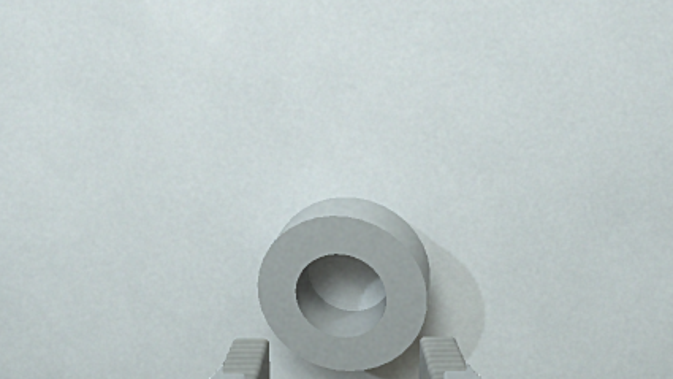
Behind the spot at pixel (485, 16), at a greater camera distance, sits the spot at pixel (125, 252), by 0.05 m.
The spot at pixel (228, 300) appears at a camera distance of 0.26 m.
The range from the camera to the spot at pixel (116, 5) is 0.23 m.
